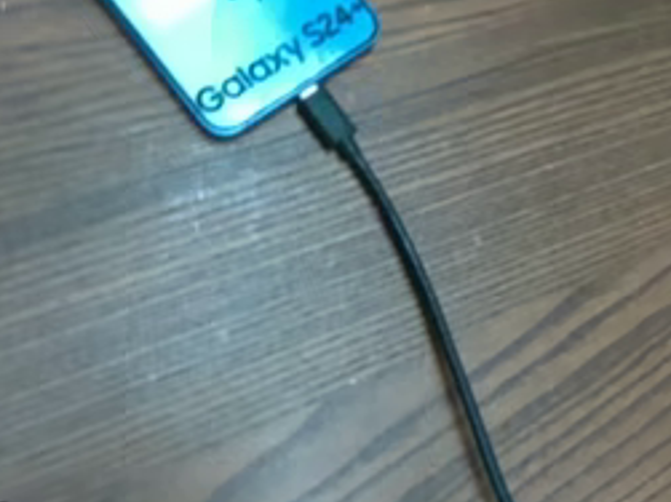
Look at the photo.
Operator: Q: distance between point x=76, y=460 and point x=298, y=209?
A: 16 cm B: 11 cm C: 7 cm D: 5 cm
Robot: B
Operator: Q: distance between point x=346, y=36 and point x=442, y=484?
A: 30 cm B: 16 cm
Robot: B
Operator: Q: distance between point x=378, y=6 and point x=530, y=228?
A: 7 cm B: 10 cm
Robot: B
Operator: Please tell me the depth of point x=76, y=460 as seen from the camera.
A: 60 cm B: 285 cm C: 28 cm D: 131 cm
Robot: C
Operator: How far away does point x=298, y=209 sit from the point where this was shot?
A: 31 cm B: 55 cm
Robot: A
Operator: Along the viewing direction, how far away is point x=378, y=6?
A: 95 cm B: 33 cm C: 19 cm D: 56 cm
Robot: B
